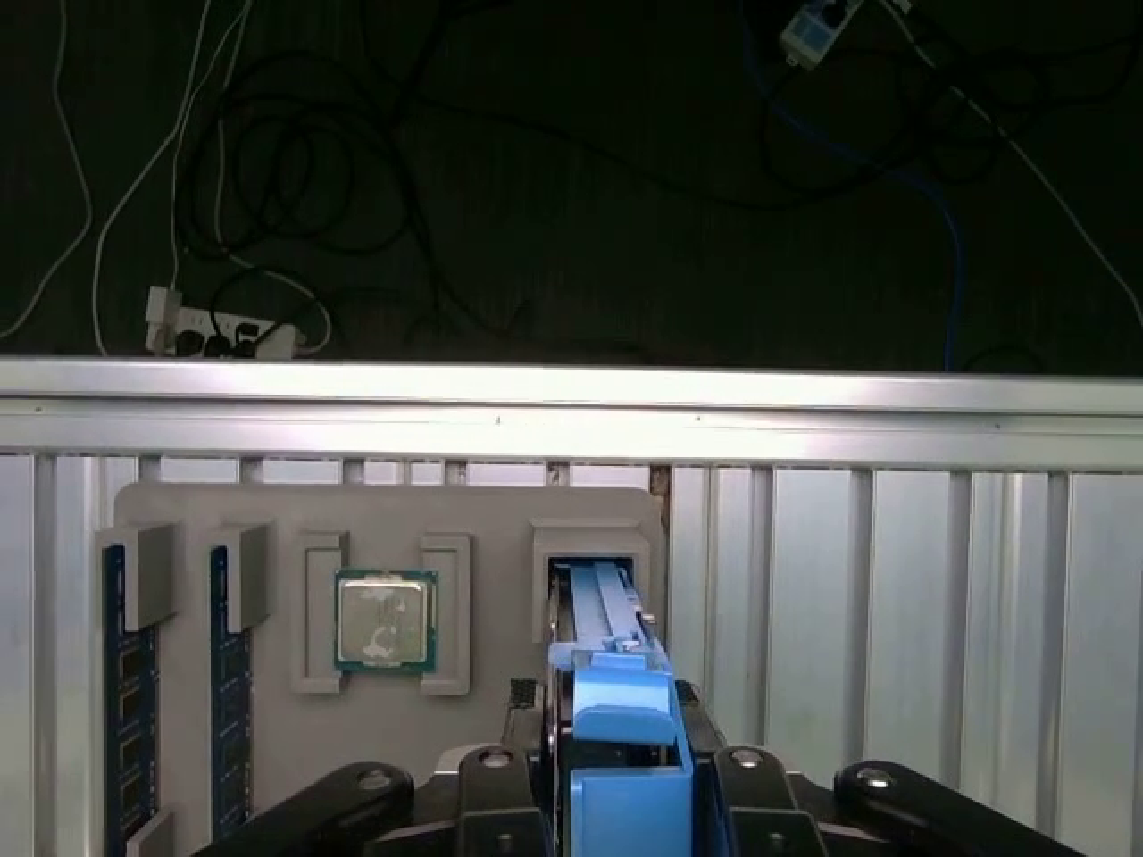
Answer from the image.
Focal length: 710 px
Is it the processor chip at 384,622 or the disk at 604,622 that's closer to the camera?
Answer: The disk
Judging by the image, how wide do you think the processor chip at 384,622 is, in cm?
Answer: 3.7 cm
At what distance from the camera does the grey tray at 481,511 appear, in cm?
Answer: 26.6 cm
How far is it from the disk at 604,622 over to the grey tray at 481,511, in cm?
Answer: 10.1 cm
